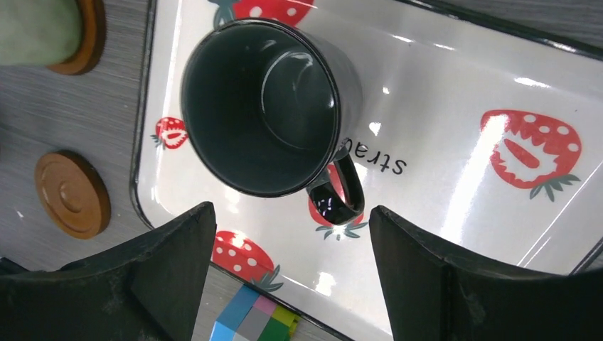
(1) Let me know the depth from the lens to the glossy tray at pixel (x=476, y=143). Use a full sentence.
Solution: In camera coordinates, the glossy tray has a depth of 202 mm.
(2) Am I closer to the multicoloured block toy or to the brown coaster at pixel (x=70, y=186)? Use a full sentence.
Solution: Of the multicoloured block toy and the brown coaster at pixel (x=70, y=186), the one closer to the gripper's fingertips is the multicoloured block toy.
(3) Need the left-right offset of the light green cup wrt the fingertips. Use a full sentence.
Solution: The lateral offset of the light green cup from the gripper fingertips is 203 mm to the left.
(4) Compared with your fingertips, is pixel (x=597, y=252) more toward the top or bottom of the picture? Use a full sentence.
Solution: Pixel (x=597, y=252) is closer to the bottom edge than the fingertips.
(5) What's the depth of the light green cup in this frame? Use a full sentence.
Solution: The picture puts the light green cup at a depth of 244 mm.
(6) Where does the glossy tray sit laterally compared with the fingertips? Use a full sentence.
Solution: Relative to the jaws, the side-to-side position of the glossy tray is 121 mm to the right.
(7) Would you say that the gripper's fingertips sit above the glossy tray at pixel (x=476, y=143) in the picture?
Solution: No.
